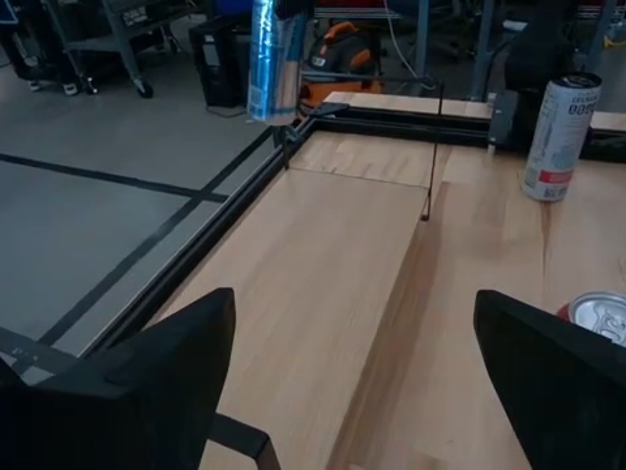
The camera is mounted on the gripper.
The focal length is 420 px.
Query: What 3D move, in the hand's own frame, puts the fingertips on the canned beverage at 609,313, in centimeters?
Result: 17.1 cm to the right, 8.1 cm down, 14.1 cm forward.
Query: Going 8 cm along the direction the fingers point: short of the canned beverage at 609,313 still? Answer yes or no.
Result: yes
